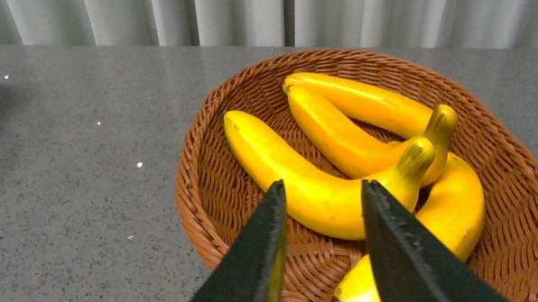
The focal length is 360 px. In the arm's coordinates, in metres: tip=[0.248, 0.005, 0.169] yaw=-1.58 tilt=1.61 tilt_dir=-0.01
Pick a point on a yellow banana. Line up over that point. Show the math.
Yellow banana: pixel (358, 153)
Where the gripper would land: below the image
Offset right in the image ≈ 0.055 m
Offset up in the image ≈ 0.182 m
Image right, in the arm's axes = (cos(yaw), sin(yaw)) = (cos(-1.58), sin(-1.58)) = (-0.009, -1.000)
Image up, in the arm's axes = (-sin(yaw), cos(yaw)) = (1.000, -0.009)
Move = offset right * image right + offset up * image up = 0.055 * (-0.009, -1.000) + 0.182 * (1.000, -0.009) = (0.182, -0.057) m
Target = tip + move = (0.248, 0.005) + (0.182, -0.057) = (0.430, -0.052) m
Distance to move = sqrt(0.182^2 + (-0.057)^2) = 0.191 m
Lined up before the move (within 0.02 m)? 0.191 >= 0.02, so no
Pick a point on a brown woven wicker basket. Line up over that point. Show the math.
Brown woven wicker basket: pixel (521, 256)
Where the gripper would land: below the image
Offset right in the image ≈ 0.135 m
Offset up in the image ≈ 0.072 m
Image right, in the arm's axes = (cos(yaw), sin(yaw)) = (cos(-1.58), sin(-1.58)) = (-0.009, -1.000)
Image up, in the arm's axes = (-sin(yaw), cos(yaw)) = (1.000, -0.009)
Move = offset right * image right + offset up * image up = 0.135 * (-0.009, -1.000) + 0.072 * (1.000, -0.009) = (0.071, -0.136) m
Target = tip + move = (0.248, 0.005) + (0.071, -0.136) = (0.319, -0.131) m
Distance to move = sqrt(0.071^2 + (-0.136)^2) = 0.153 m
Lined up before the move (within 0.02 m)? 0.153 >= 0.02, so no
